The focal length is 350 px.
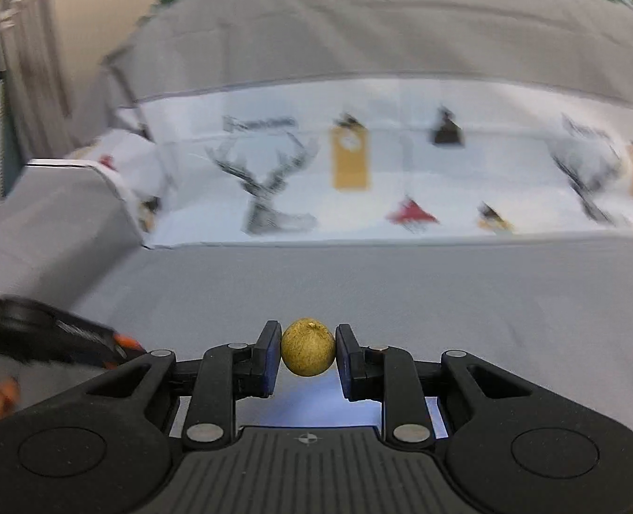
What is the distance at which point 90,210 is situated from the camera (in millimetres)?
438

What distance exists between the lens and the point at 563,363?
0.306 meters

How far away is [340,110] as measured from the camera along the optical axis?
0.557 m

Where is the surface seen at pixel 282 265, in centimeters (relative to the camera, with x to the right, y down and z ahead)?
(-4.8, 1.2, 50.1)

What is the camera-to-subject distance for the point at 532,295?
392 millimetres

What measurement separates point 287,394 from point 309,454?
0.987 ft

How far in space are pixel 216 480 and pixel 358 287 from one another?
0.412 metres

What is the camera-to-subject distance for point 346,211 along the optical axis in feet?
1.912

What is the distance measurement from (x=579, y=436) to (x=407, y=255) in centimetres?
45.1

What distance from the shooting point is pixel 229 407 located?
0.220 ft

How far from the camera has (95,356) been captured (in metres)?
0.195

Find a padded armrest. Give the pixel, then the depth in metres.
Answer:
[64,211], 0.400 metres

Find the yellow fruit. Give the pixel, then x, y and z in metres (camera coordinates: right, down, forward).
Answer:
(308,347), at (-0.003, 0.034, 0.128)

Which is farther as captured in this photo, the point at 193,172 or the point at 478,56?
the point at 193,172

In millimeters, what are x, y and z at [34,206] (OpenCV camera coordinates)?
(-400, -69, 376)

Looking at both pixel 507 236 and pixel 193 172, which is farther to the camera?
pixel 193 172

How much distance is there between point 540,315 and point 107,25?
1.133 meters

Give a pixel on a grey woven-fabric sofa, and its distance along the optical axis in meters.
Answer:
(477, 310), 0.390 meters

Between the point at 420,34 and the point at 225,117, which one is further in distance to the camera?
the point at 225,117

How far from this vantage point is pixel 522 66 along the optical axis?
460 mm
